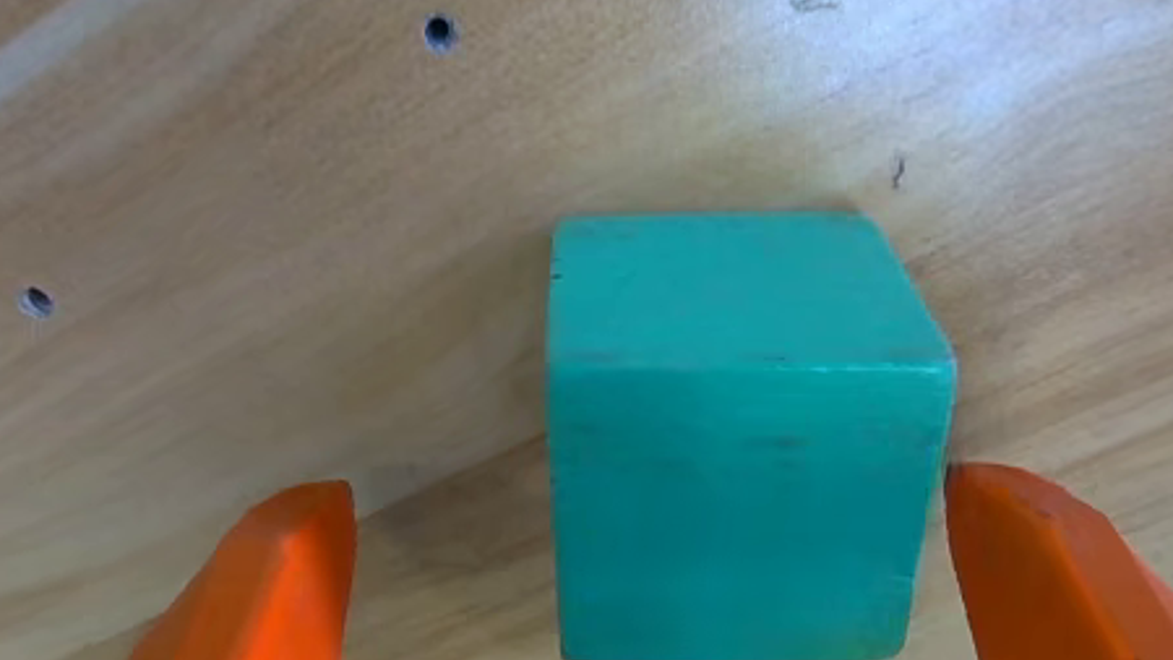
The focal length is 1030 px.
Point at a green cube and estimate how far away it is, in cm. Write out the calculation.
Location: (752, 369)
Edge pixels: (548, 439), (944, 439)
Apparent size = 944 - 548 = 396 px
Real size ~ 4.0 cm
Depth = focal length * real size / apparent size = 1030 * 4.0 / 396 = 10.4 cm
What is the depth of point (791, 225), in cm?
12.8
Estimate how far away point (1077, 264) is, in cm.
13.6
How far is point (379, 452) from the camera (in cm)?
15.3
